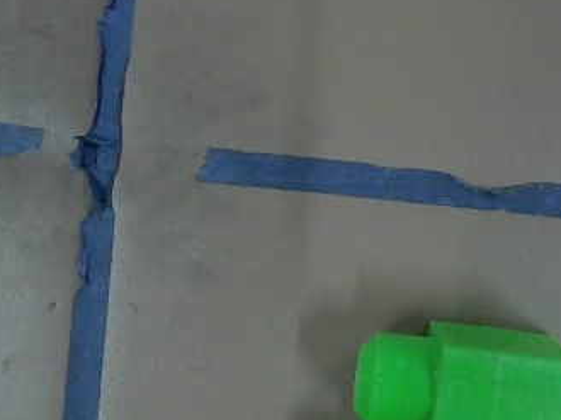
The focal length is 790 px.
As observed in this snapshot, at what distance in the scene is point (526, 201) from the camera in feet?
0.741

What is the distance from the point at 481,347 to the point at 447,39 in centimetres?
8.8

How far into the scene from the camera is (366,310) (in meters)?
0.233

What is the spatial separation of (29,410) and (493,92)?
165 mm

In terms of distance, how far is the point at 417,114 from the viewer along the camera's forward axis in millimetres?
225

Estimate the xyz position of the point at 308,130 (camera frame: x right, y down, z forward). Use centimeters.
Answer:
(0.8, -2.3, 22.8)

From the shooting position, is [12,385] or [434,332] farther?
[12,385]

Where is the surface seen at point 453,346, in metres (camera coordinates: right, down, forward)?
(0.045, 0.035, 0.201)

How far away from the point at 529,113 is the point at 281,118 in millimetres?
73

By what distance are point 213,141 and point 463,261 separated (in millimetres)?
81

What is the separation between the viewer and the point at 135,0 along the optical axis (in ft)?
0.747

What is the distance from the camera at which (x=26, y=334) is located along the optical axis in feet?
0.789

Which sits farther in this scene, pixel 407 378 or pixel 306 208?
pixel 306 208

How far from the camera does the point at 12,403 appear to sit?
0.243 metres

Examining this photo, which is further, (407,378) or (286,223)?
(286,223)

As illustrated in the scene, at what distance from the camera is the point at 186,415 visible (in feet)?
0.786

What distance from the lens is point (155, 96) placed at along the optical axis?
0.230m

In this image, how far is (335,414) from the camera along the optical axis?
0.237 m

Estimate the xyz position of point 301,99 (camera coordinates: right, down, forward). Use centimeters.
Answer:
(0.6, -3.2, 22.7)

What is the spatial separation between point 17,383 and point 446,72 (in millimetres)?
155

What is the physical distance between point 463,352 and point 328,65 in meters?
0.089
